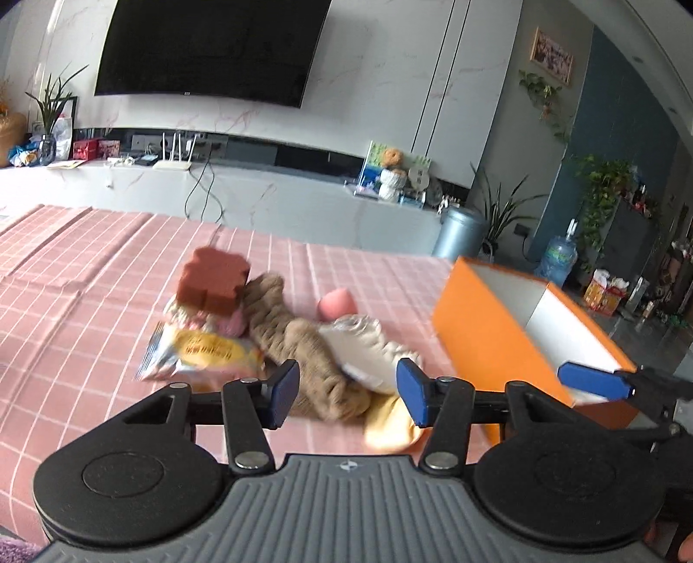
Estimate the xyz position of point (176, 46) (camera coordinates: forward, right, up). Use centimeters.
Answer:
(110.7, -86.0, 120.8)

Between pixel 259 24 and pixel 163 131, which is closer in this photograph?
pixel 259 24

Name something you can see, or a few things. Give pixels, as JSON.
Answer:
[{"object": "tan braided knit band", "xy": [312, 351]}]

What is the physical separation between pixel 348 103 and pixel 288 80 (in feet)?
1.181

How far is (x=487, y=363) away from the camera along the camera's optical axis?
0.336 m

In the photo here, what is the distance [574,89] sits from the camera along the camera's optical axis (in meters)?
1.578

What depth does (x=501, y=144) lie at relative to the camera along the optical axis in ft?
5.828

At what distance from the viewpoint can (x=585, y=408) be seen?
8.21 inches

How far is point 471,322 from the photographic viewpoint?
15.25 inches

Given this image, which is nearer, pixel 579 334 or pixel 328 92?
pixel 579 334

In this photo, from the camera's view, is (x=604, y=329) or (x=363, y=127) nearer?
(x=363, y=127)

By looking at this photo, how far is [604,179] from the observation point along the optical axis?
1.792 metres

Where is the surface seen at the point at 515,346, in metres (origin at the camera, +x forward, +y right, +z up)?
(0.297, 0.172, -0.060)

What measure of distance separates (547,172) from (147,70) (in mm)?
2598

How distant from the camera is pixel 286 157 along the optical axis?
1.646m

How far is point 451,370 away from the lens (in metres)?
0.400

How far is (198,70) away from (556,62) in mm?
2263

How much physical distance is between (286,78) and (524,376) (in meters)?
1.598
